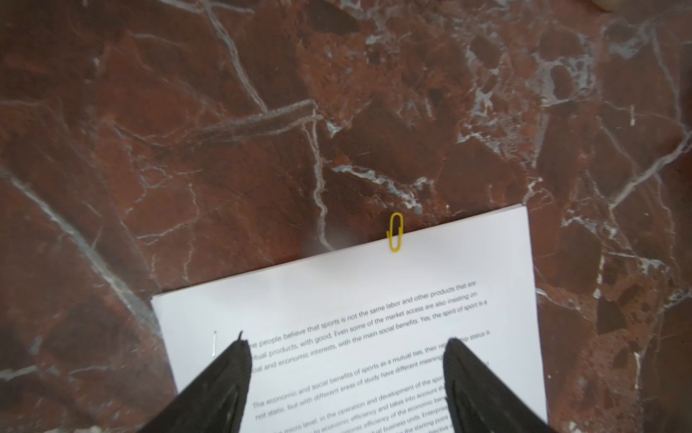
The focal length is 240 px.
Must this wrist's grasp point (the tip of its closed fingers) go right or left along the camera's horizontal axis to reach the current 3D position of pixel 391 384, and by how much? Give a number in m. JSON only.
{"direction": "right", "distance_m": 0.027}

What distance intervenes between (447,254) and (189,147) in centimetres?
14.8

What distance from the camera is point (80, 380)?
11.7 cm

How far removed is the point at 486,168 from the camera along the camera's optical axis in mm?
145

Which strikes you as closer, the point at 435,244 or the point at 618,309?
the point at 435,244

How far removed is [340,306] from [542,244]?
0.440 feet

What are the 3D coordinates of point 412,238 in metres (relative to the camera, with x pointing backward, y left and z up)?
(-0.139, -0.039, -0.012)

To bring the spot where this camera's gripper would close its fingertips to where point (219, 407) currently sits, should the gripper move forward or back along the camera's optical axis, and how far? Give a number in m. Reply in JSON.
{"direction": "back", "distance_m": 0.019}

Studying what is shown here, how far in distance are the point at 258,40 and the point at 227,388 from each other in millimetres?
139

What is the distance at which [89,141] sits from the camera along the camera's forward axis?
110 millimetres

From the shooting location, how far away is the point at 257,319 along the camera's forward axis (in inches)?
5.05

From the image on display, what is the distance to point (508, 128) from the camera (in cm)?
14.6

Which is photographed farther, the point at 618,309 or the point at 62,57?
the point at 618,309

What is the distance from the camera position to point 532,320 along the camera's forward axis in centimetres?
15.8

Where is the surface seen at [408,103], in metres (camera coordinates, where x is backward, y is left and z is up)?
(-0.134, -0.035, 0.058)

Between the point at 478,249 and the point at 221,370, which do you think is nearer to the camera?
the point at 221,370

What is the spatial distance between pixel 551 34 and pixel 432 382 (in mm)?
210

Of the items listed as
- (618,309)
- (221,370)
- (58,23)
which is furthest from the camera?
(618,309)

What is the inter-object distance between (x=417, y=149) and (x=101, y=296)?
0.17m

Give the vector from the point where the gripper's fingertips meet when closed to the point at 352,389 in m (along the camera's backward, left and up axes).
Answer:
(-0.045, -0.004, -0.044)

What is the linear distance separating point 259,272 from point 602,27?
249 mm

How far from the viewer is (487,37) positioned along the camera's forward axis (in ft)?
0.46

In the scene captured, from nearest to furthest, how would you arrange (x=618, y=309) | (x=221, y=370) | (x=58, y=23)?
(x=221, y=370), (x=58, y=23), (x=618, y=309)

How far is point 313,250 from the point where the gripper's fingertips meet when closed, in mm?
52

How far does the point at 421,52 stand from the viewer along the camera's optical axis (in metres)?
0.13

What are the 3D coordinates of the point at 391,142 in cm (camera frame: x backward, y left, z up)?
(-13.4, -2.6, 3.8)

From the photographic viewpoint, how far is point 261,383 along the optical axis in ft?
0.43
